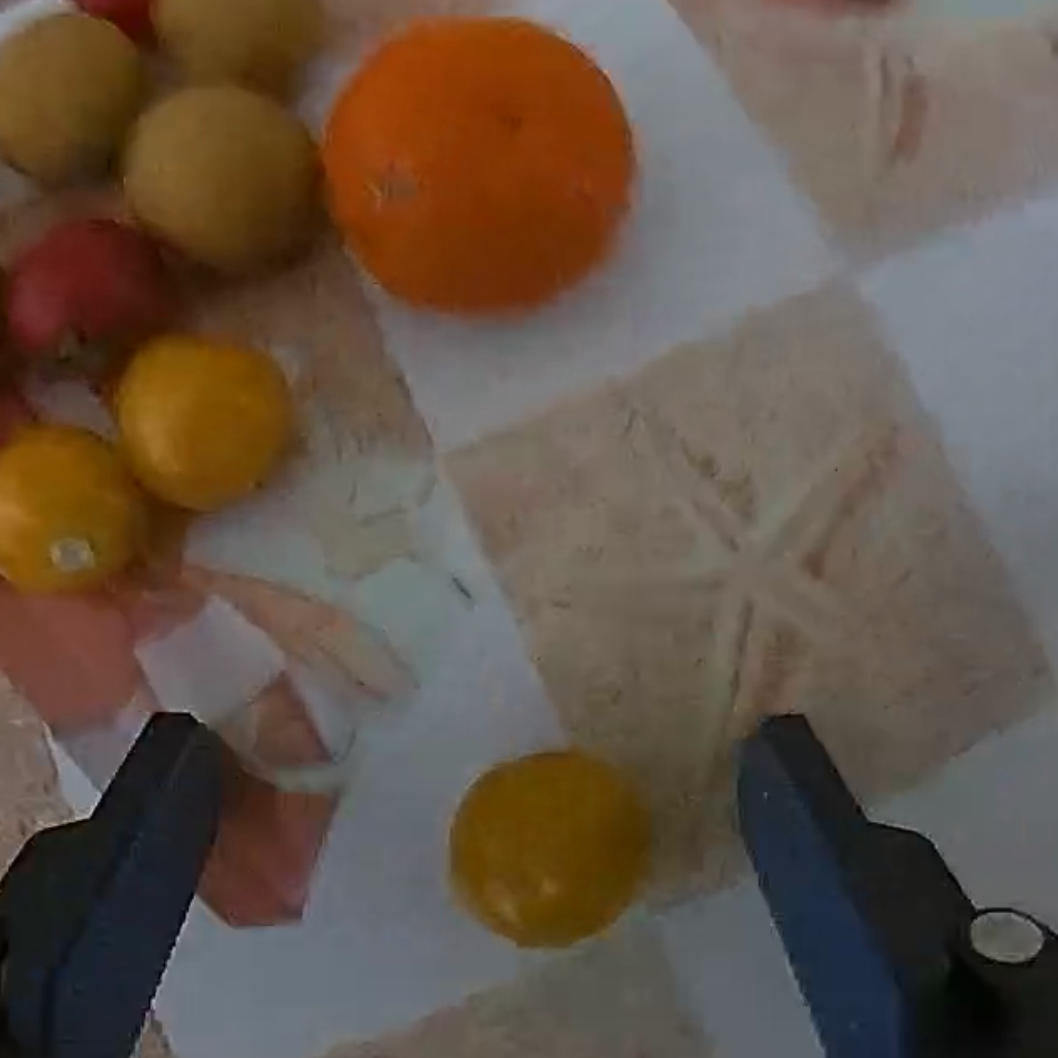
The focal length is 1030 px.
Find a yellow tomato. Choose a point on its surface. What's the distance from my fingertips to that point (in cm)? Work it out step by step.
Where the fingertips would meet: pixel (470, 732), depth ≈ 13.1 cm
Yellow tomato: pixel (550, 834), depth ≈ 10.7 cm
Forward = object depth − fingertip depth = 10.7 − 13.1 = -2.4 cm
Right of the fingertips ≈ 0.9 cm
Down from the fingertips ≈ 0.5 cm
Distance = √(forward² + right² + down²) = √((-2.4)² + 0.9² + 0.5²) = 2.6 cm
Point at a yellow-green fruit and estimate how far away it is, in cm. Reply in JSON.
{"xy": [244, 12], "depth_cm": 13.3}
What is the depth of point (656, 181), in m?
0.145
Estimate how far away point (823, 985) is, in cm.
8.8
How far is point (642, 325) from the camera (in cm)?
13.9
